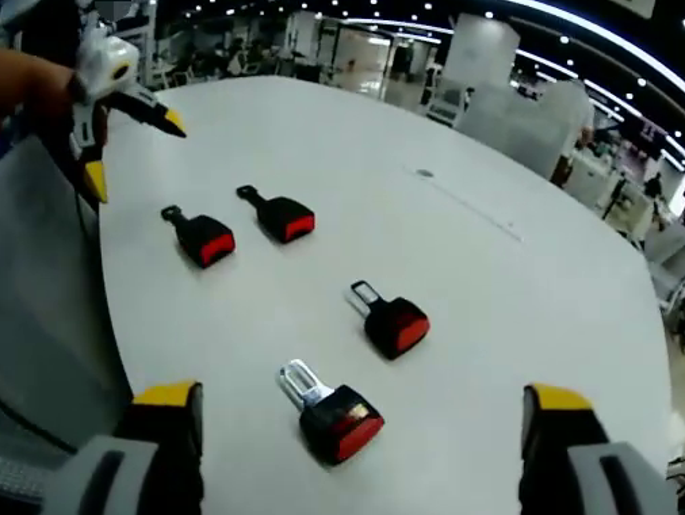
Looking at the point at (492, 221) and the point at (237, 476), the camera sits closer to the point at (237, 476).
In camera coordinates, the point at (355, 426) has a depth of 18.0 centimeters.
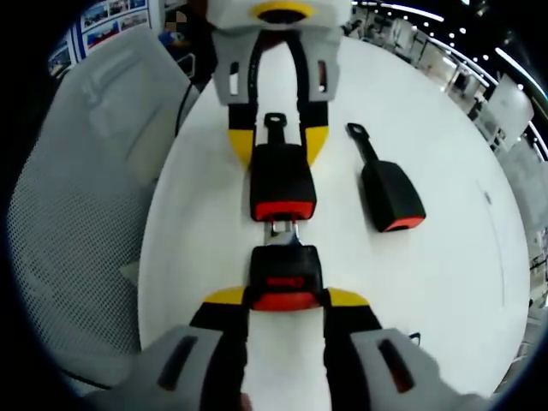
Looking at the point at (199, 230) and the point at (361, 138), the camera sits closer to the point at (199, 230).
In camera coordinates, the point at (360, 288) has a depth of 12.7 centimeters.
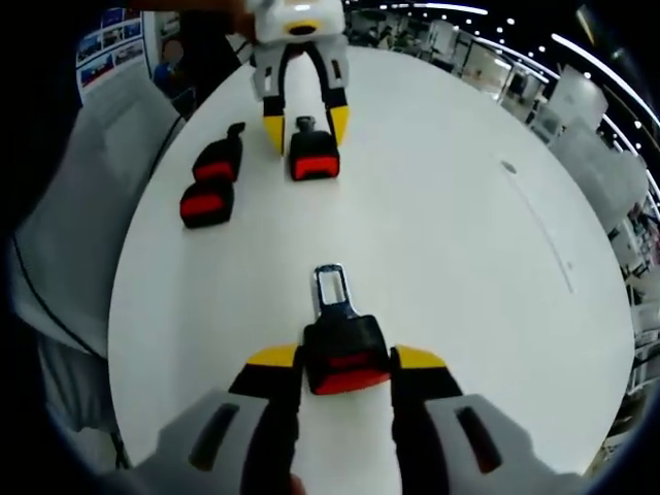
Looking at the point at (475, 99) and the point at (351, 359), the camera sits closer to the point at (351, 359).
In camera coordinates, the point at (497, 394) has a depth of 11.8 centimeters.
